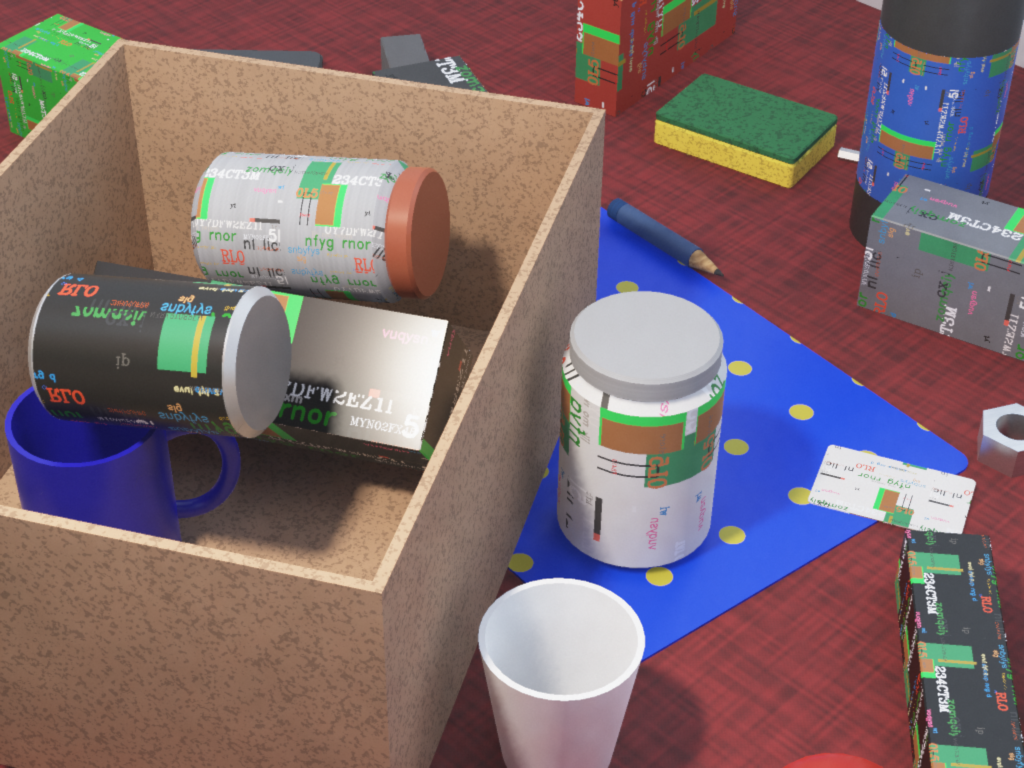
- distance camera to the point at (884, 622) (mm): 948
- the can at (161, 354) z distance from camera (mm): 851
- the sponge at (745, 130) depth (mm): 1291
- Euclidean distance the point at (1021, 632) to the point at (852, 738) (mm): 123
